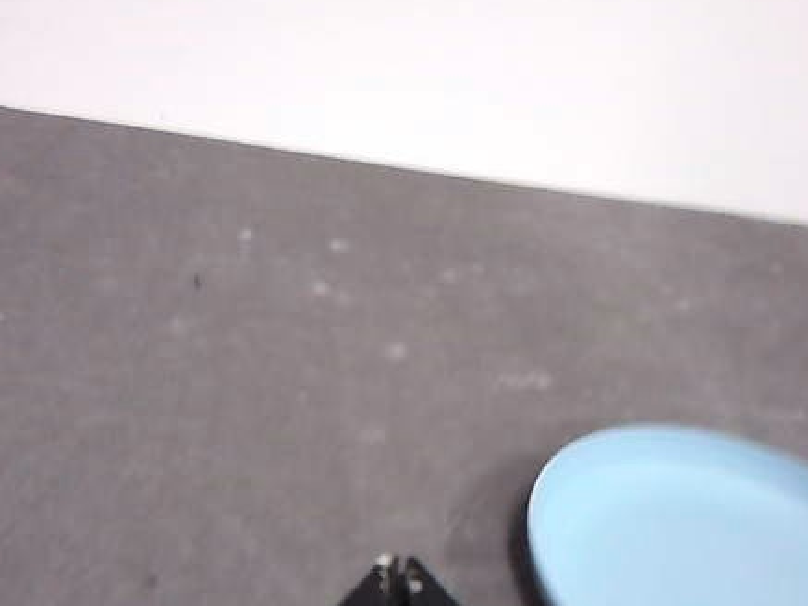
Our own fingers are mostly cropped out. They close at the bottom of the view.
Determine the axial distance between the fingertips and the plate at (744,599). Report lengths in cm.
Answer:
The approach-axis offset between the TCP and the plate at (744,599) is 19.6 cm.
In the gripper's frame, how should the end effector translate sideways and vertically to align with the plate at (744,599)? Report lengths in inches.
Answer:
The sideways and vertical offset from the gripper's axis to the plate at (744,599) is 5.8 in to the right and 5.0 in down.
